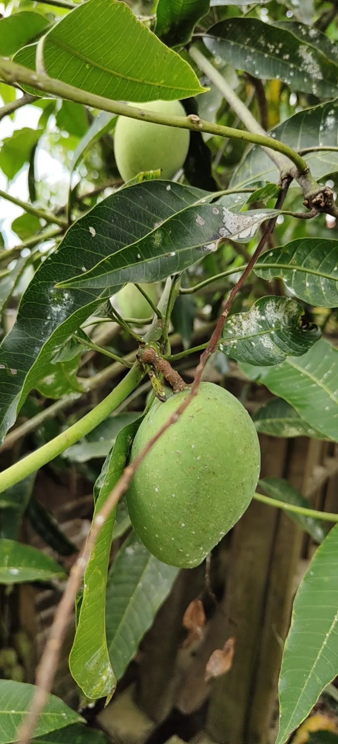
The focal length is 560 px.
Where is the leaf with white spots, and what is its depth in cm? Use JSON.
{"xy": [96, 585], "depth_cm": 29.9}
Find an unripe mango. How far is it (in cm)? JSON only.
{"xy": [193, 474], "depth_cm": 29.8}
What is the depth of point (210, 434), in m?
0.303
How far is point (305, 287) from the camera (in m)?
0.345
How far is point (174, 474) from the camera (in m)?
0.301
